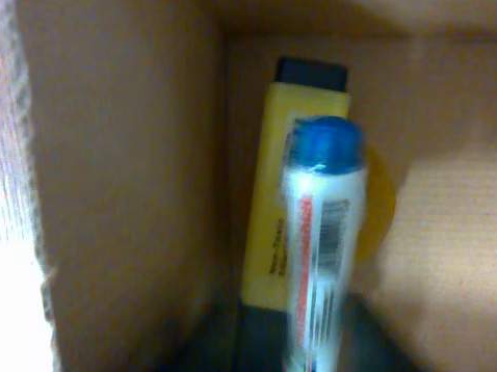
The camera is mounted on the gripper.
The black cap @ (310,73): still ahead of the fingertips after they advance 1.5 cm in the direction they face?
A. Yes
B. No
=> A
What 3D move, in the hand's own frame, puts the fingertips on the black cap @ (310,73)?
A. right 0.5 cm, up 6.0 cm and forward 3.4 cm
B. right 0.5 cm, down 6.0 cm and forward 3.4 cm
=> A
